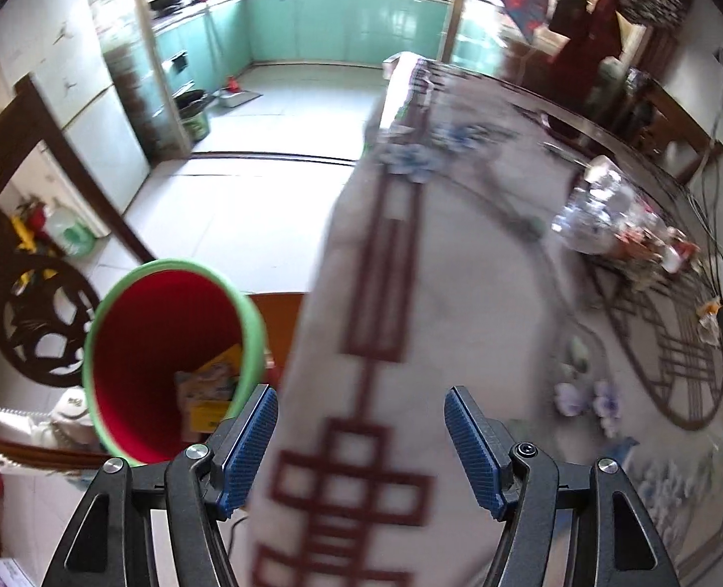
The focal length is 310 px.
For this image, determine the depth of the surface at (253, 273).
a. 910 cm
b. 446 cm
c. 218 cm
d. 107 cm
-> d. 107 cm
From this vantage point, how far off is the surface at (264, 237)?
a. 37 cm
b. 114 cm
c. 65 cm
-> b. 114 cm
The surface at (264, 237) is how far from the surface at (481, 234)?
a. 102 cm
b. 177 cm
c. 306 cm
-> a. 102 cm
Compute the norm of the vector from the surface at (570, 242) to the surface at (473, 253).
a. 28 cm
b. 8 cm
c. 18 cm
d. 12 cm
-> d. 12 cm
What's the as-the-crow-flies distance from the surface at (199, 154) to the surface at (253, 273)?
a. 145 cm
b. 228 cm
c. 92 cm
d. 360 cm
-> c. 92 cm
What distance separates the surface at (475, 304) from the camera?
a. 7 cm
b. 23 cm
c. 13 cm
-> b. 23 cm
